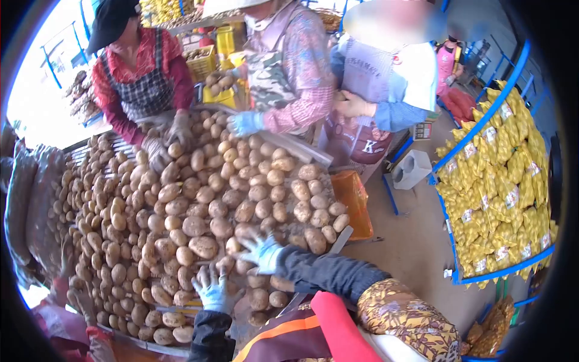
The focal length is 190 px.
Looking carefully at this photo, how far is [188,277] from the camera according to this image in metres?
0.443

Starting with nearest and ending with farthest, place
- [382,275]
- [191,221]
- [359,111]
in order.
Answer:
[382,275] → [191,221] → [359,111]

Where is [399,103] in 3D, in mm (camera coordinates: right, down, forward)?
(429, -273, 530)

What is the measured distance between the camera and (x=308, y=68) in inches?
15.51

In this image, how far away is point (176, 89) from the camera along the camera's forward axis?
2.115 feet

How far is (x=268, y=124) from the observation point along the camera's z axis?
0.587 m

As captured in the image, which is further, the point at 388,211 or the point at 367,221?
the point at 388,211

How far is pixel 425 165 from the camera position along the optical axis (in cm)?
105.6

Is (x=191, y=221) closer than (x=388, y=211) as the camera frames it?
Yes

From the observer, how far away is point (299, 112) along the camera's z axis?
1.736ft

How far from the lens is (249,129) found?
0.613m

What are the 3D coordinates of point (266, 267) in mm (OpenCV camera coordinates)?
(-40, 234, 451)

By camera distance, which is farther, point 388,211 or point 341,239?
point 388,211

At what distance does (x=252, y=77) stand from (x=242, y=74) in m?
0.270

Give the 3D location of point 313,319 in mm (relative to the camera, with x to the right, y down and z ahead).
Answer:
(56, 243, 249)

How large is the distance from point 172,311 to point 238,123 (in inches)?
26.32

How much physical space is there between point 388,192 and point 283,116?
1296mm

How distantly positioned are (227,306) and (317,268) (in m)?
0.251

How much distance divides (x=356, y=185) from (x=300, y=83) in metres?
0.494

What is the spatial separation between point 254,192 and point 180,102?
50.7 centimetres

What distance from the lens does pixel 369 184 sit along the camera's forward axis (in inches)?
63.45

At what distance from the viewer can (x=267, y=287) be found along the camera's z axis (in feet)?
1.579

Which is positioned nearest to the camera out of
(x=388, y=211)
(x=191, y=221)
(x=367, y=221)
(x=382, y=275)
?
(x=382, y=275)
